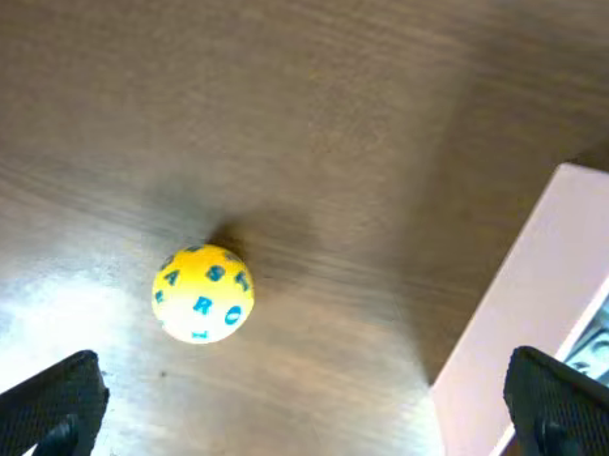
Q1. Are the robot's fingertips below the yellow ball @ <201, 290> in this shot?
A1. yes

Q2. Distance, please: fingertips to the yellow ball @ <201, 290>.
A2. about 180mm

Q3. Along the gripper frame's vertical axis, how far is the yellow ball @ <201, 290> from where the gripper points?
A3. down: 81mm

